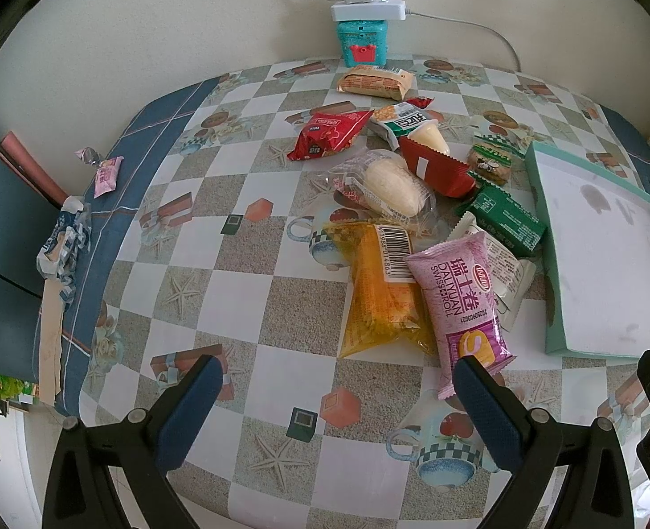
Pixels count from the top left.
**Find the depth of the shallow teal-rimmed box near (540, 195). Give it in centimeters. Leave out the unit.**
20.1

**distance camera the green pack near (502, 217)
Give it in centimeters. Leave out the unit.**
19.5

**How far into the scene is the pink Swiss roll pack near (459, 302), counting from the camera in centimeters? Leave out the unit.**
15.5

**Checking: how far is the yellow cake pack near (382, 294) from my camera right now in centimeters? Leave out the unit.**
17.0

**Is the spot at pixel (460, 493) in front of the spot at pixel (319, 193), as seen from the camera? (Y/N)**
Y

**Find out if the spot at pixel (485, 297) is farther than 36 cm from the camera
(Y/N)**
N

